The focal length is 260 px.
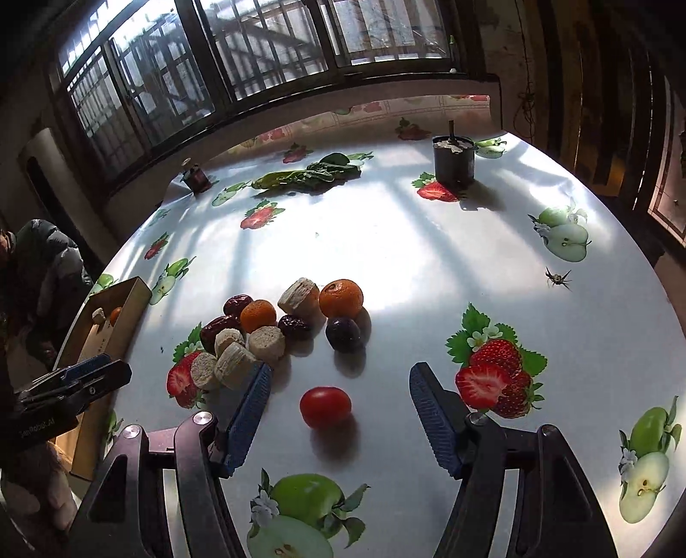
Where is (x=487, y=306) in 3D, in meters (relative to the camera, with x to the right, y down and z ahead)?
(0.120, 0.008, 0.189)

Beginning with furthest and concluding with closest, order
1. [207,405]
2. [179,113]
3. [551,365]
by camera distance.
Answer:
[179,113], [207,405], [551,365]

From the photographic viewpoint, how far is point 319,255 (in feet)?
0.918

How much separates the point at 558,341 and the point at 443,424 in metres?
0.155

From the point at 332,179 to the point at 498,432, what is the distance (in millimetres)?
394

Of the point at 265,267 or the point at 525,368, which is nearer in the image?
the point at 525,368

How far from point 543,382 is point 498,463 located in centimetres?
13.2

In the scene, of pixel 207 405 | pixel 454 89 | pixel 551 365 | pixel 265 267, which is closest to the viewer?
pixel 551 365

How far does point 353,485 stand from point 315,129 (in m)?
0.653

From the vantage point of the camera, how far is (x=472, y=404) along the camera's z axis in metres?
0.146

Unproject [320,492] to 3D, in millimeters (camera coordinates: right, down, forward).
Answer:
(-12, 124, 134)

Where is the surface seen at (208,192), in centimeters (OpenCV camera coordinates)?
(-32.4, -25.6, 55.8)

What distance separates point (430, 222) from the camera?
273 mm

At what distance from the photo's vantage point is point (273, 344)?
0.196 metres

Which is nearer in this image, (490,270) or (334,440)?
(334,440)

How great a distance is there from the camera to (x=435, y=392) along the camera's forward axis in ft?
0.290

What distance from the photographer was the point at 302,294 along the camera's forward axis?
0.711ft

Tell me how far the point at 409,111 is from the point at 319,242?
0.423 metres

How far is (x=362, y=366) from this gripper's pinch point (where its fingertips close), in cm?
6.1

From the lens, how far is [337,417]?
0.150 meters

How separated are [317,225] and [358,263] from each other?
0.094m

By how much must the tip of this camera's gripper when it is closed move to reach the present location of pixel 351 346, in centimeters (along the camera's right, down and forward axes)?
(0.8, -0.1, 5.8)

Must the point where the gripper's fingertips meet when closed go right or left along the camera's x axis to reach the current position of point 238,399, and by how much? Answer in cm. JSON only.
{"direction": "left", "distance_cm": 3.8}

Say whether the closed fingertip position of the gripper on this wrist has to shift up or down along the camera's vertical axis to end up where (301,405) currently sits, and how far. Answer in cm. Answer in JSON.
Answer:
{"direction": "down", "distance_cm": 3.2}

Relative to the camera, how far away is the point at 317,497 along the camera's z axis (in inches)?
5.18

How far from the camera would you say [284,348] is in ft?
0.666
